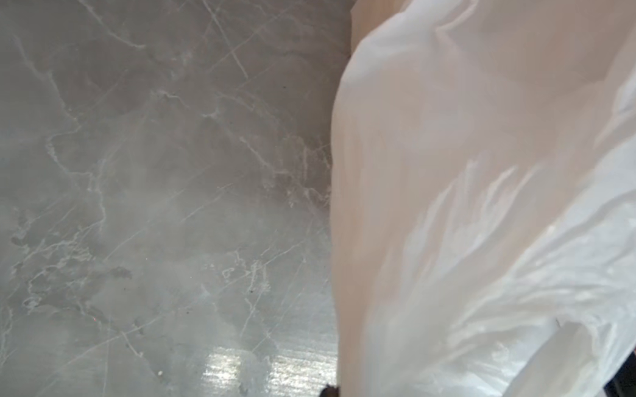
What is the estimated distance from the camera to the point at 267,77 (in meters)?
0.264

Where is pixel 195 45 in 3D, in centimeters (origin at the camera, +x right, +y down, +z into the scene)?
(-7.7, -9.2, 26.2)

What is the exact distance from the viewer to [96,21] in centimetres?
26.1

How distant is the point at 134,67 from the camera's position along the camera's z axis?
10.33 inches

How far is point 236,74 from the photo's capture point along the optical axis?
10.38 inches

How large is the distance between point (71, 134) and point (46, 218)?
51 mm

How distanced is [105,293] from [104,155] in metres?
0.081

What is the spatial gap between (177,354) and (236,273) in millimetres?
60

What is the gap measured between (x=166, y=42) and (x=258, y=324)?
17.8cm

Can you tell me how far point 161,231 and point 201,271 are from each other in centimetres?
3.5

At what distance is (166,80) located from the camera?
0.263 meters

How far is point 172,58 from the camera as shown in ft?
0.861

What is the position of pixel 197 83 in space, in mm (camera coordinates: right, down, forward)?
(-76, -70, 264)

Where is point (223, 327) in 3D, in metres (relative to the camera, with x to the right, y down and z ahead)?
(-0.060, 0.077, 0.273)

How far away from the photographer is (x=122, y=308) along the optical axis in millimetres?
271

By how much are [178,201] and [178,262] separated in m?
0.036

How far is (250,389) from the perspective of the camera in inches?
10.84

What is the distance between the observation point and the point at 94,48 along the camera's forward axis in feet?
0.858
